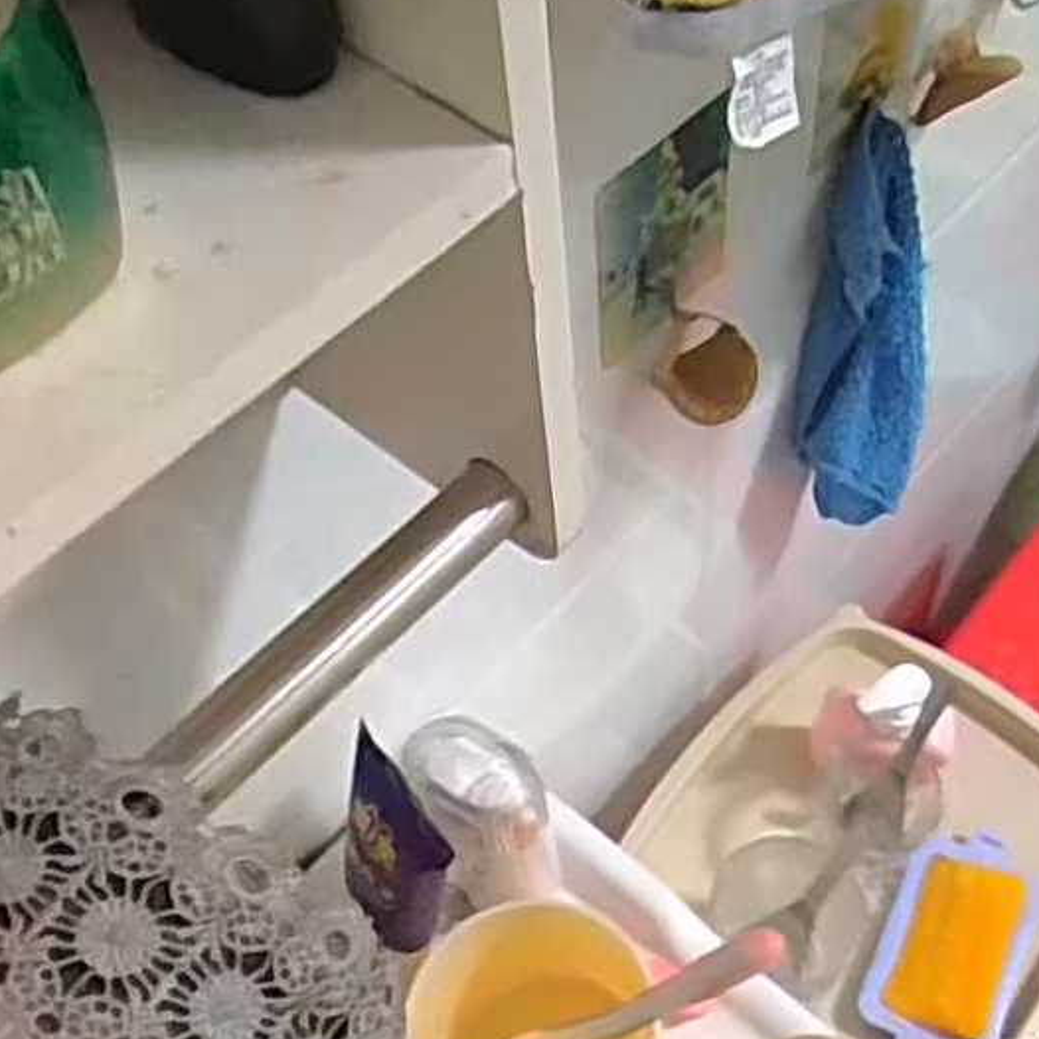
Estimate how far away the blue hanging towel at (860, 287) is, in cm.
65.1
